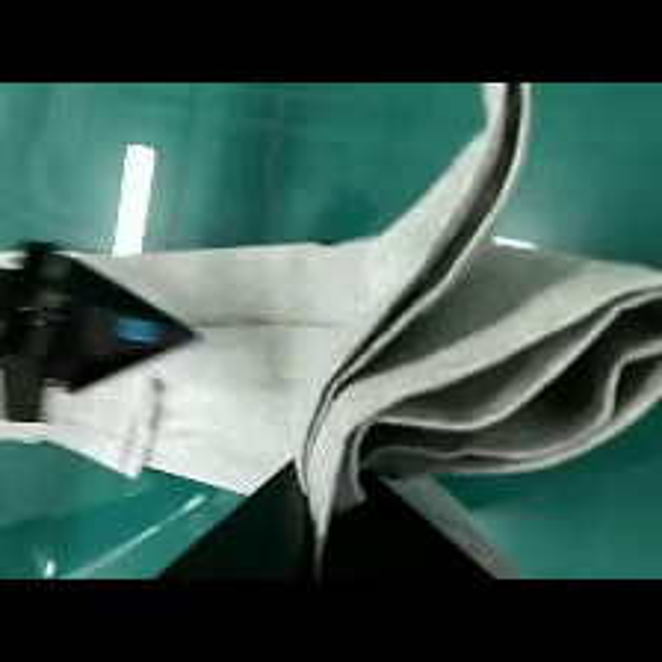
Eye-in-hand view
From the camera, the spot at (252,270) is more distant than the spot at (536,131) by 2.6 in.
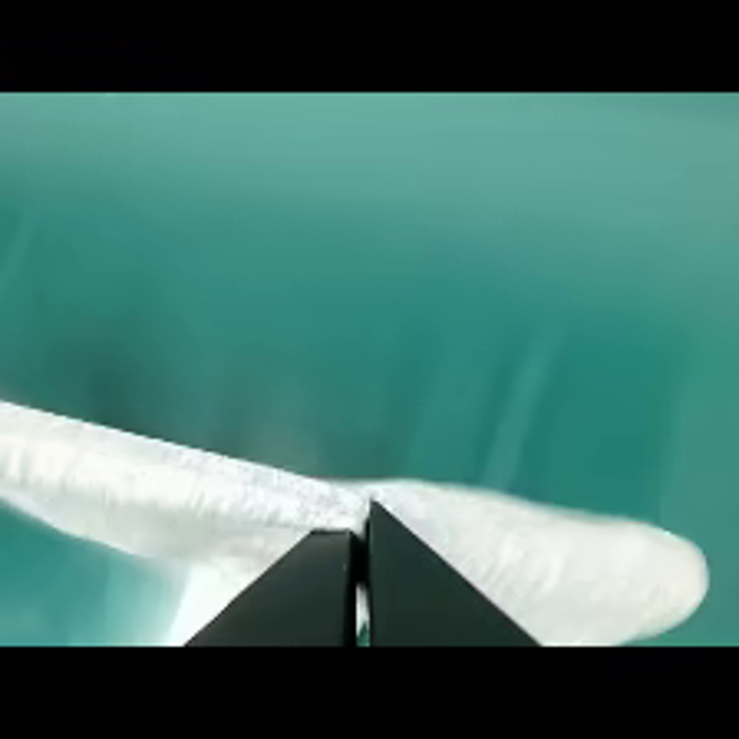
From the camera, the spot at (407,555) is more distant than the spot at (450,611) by 0.9 in.
